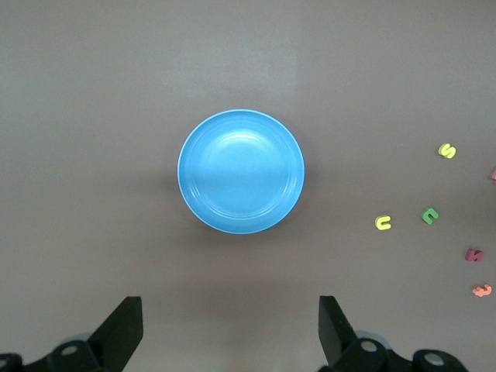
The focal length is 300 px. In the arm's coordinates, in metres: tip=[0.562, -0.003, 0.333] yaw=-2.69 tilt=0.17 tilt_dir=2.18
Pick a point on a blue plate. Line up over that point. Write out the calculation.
Blue plate: pixel (242, 168)
Where the gripper would land: (237, 175)
Error right in the picture ~ 0.008 m
Error up in the picture ~ 0.012 m
Picture right, in the arm's axes = (cos(yaw), sin(yaw)) = (cos(-2.69), sin(-2.69)) = (-0.900, -0.436)
Picture up, in the arm's axes = (-sin(yaw), cos(yaw)) = (0.436, -0.900)
Move = error right * picture right + error up * picture up = 0.008 * (-0.900, -0.436) + 0.012 * (0.436, -0.900) = (-0.002, -0.014) m
New position = tip + move = (0.562, -0.003) + (-0.002, -0.014) = (0.560, -0.017) m
Length of the move = sqrt((-0.002)**2 + (-0.014)**2) = 0.014 m
Lined up already (within 0.02 m)? 0.014 < 0.02, so yes
